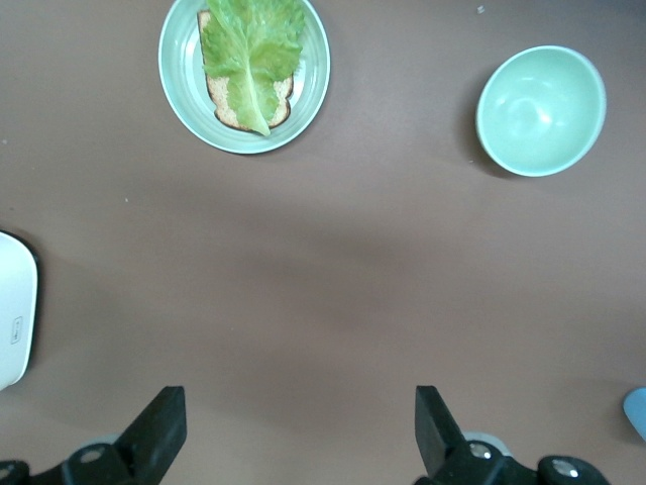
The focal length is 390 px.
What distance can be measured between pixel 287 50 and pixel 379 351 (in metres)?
0.40

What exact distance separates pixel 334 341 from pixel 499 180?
0.997 feet

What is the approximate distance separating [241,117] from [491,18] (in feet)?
1.01

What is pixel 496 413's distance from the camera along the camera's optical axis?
0.57 m

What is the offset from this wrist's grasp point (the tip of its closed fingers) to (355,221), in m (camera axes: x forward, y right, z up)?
(0.345, 0.049, 0.095)

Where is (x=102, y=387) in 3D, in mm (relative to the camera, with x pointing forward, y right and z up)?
(585, -337, -212)

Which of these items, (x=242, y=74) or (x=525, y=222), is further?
(x=525, y=222)

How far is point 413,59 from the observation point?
1.511ft

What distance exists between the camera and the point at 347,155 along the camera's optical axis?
49.0cm

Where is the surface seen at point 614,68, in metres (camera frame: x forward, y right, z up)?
(0.454, 0.336, 0.209)

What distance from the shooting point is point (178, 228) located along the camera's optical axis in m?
0.52

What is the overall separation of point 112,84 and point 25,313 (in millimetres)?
331

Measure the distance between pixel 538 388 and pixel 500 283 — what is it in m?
0.17

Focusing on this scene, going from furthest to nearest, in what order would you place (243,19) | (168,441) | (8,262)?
(8,262)
(243,19)
(168,441)

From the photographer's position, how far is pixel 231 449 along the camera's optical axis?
60.0 centimetres

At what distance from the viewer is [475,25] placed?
44.9cm

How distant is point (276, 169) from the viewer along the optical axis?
49.8cm

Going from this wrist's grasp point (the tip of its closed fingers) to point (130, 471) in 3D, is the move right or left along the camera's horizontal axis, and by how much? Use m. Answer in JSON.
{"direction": "left", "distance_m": 0.044}

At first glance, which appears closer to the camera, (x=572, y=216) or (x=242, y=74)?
(x=242, y=74)

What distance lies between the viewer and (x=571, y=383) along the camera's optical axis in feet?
1.80

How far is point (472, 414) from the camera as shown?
1.862ft

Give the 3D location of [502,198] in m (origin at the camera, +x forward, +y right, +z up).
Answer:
(0.494, 0.223, 0.061)

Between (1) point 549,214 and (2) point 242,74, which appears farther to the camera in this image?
(1) point 549,214

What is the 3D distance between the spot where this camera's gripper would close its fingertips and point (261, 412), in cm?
46.5

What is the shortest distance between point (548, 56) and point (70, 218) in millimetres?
618

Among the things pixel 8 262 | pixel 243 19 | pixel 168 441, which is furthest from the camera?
pixel 8 262

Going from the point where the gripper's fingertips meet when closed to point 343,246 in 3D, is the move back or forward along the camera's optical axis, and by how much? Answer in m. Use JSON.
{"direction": "forward", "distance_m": 0.353}
